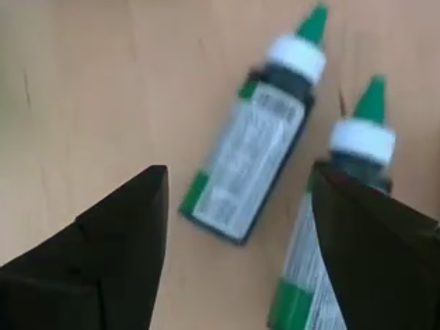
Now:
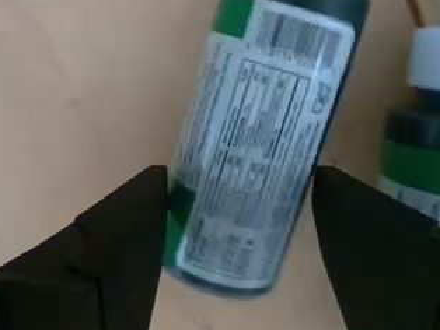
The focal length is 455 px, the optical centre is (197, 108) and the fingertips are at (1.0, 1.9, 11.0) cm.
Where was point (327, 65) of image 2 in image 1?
[288, 122]
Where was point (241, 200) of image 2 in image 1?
[233, 178]
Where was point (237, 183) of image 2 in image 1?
[233, 169]
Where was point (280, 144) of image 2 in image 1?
[259, 154]
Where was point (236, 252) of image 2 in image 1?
[226, 209]
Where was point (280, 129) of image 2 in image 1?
[260, 147]
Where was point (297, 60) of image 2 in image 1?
[274, 116]
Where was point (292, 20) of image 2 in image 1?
[274, 96]
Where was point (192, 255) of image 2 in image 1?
[202, 209]
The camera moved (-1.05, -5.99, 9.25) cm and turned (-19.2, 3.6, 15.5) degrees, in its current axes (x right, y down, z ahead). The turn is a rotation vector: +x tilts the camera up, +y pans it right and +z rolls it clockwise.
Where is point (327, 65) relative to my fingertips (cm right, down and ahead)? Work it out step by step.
In image 1: (288, 122)
Lens distortion: small
Corrected for the turn = (288, 122) rotated by (19.2, -3.6, -15.5) degrees = (242, -55)
Shift in y = -55 - 65 = -120 px
Pixels from centre = -55 - 108 = -163 px
Depth = (focal length * move down - pixels from centre * move ahead) / shift = (455 * (-5.99) - (-163) * 9.25) / (-120) = (-2725.45 - (-1507.75)) / (-120) = -1217.7 / (-120) = 10.1 cm
Right of the camera = (x - centre x) * depth / focal length = (327 - 197) * 10.1 / 455 = 2.9 cm
Down from the camera = (y - centre y) * depth / focal length = (65 - 108) * 10.1 / 455 = -1.0 cm
From the fingertips = (right, down, depth) - fingertips = (2.9, -1.0, 10.1) - (1.0, 1.9, 11.0) = (1.9, -2.9, -0.9) cm
Would closing now pinch that exact spot? no
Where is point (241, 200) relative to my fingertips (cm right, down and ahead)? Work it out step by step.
In image 1: (233, 178)
Lens distortion: small
Corrected for the turn = (233, 178) rotated by (19.2, -3.6, -15.5) degrees = (201, 17)
Shift in y = 17 - 200 = -183 px
Pixels from centre = 17 - 108 = -91 px
Depth = (focal length * move down - pixels from centre * move ahead) / shift = (455 * (-5.99) - (-91) * 9.25) / (-183) = (-2725.45 - (-841.75)) / (-183) = -1883.7 / (-183) = 10.3 cm
Right of the camera = (x - centre x) * depth / focal length = (241 - 197) * 10.3 / 455 = 1.0 cm
Down from the camera = (y - centre y) * depth / focal length = (200 - 108) * 10.3 / 455 = 2.1 cm
From the fingertips = (right, down, depth) - fingertips = (1.0, 2.1, 10.3) - (1.0, 1.9, 11.0) = (0.0, 0.2, -0.7) cm
Would closing now pinch that exact spot? yes
